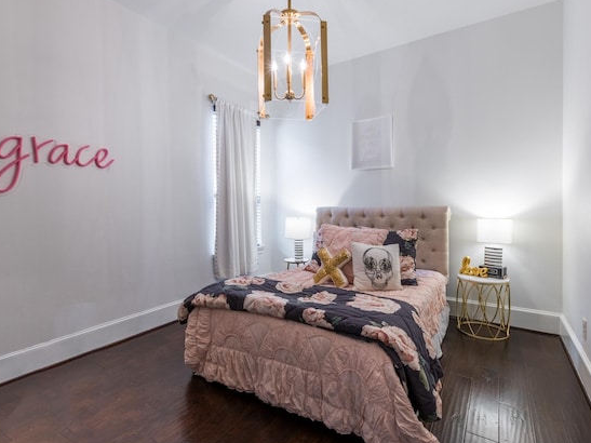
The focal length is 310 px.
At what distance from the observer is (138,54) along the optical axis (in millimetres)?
3004

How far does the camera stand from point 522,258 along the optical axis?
3004 millimetres

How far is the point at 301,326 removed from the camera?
1809 mm

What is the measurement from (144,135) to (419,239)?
3002mm

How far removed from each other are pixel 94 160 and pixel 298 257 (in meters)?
2.45

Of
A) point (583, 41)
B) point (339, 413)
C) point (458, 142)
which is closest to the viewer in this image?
point (339, 413)

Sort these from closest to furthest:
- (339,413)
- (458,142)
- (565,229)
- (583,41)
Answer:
(339,413)
(583,41)
(565,229)
(458,142)

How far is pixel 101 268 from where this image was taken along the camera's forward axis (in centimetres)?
278

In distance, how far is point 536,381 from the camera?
214cm

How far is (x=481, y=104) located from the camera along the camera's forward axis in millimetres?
3140

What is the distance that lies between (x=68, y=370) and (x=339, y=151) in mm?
3476

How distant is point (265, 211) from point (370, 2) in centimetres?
274

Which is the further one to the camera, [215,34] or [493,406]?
[215,34]

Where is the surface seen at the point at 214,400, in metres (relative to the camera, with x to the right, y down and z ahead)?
(-0.52, 1.14, 2.01)

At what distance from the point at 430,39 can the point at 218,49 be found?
238 centimetres

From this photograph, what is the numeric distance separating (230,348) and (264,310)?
40 cm

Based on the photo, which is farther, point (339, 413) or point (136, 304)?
point (136, 304)

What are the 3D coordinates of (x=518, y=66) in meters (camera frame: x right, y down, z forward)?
(2.11, -1.47, 2.97)

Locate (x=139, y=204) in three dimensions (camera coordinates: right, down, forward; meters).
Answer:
(-1.53, -0.16, 3.06)

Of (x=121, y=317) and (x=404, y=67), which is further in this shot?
(x=404, y=67)

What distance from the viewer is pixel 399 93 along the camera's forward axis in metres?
3.57

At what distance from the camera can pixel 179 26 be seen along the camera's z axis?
10.5ft

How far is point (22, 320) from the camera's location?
2307 mm
